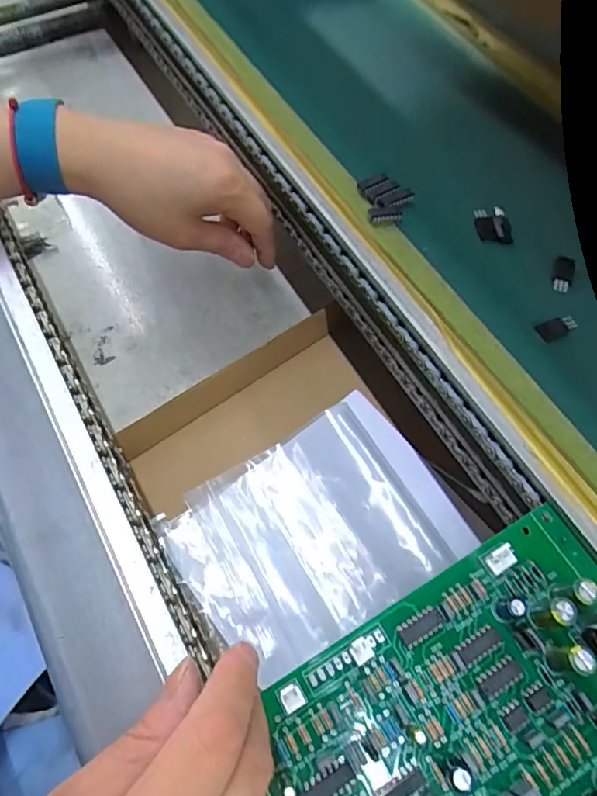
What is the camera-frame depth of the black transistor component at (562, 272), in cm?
28.3
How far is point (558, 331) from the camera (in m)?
0.264
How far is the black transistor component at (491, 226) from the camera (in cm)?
29.5
